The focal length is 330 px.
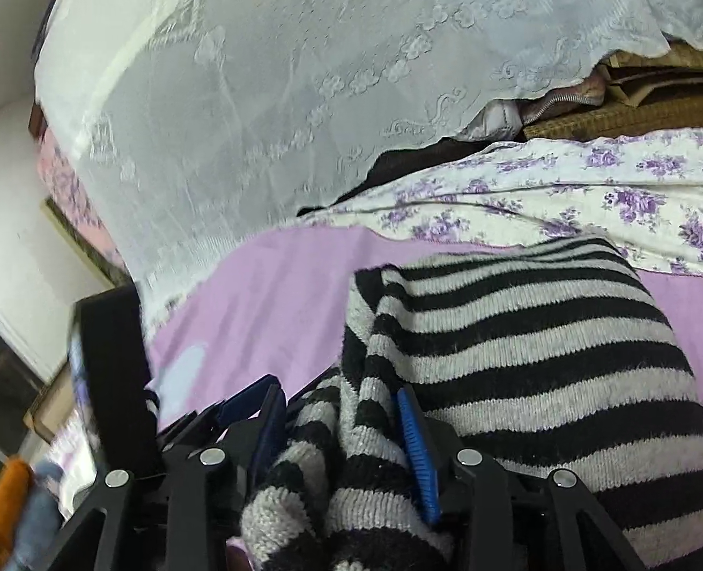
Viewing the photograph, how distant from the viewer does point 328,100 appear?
0.53 m

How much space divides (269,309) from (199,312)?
0.25 metres

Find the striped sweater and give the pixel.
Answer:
(526,364)

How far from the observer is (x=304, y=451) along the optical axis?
0.09 meters

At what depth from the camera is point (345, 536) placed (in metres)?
0.06

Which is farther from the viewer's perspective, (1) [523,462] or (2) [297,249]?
(2) [297,249]

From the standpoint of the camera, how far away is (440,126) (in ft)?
1.63

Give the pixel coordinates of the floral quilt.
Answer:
(660, 194)

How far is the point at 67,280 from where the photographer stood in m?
1.27

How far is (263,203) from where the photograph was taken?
720mm

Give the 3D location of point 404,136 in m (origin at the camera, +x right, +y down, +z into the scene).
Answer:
(0.095, -0.264, 0.537)

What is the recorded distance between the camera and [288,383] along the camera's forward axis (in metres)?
0.28

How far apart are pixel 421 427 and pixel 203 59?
28.41 inches

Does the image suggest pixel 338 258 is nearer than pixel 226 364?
No

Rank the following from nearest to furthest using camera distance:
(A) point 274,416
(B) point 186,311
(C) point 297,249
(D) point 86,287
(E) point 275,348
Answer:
(A) point 274,416
(E) point 275,348
(C) point 297,249
(B) point 186,311
(D) point 86,287

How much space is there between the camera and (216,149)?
0.65m

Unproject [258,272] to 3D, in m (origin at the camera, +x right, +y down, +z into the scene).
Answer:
(-0.157, -0.024, 0.544)

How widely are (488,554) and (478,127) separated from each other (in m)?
0.56
